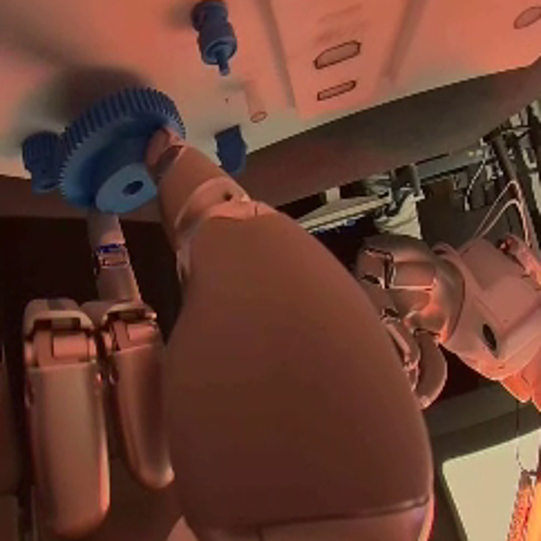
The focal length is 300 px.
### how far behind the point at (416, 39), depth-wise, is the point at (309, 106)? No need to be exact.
5 cm

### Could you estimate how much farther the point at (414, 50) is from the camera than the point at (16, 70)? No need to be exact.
7 cm

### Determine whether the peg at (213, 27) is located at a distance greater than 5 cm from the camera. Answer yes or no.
yes

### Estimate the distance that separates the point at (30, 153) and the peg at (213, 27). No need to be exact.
10 cm

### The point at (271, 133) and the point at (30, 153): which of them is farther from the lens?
the point at (271, 133)

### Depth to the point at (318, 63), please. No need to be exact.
14 cm

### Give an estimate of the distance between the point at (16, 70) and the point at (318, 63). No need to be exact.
13 cm

